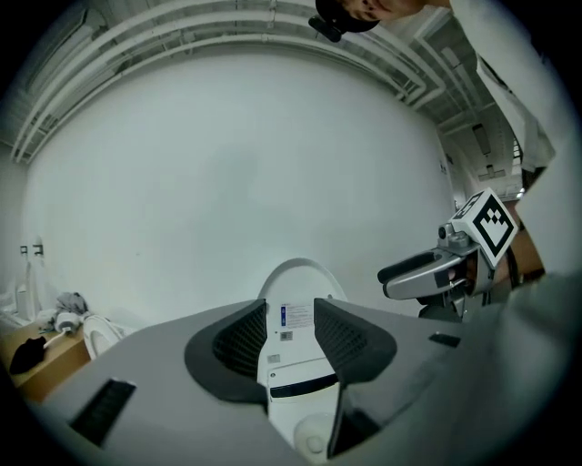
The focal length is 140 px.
camera range to pixel column 204, row 295: 50.0 cm
camera range to pixel column 401, row 281: 12.7 cm
camera range to pixel column 234, row 148: 55.9 cm
camera range to pixel column 275, row 146: 60.1 cm
camera range to pixel column 322, row 155: 65.4 cm
camera range to pixel column 399, row 132: 84.3 cm
lens-to-pixel column 263, row 211 distance: 57.4 cm
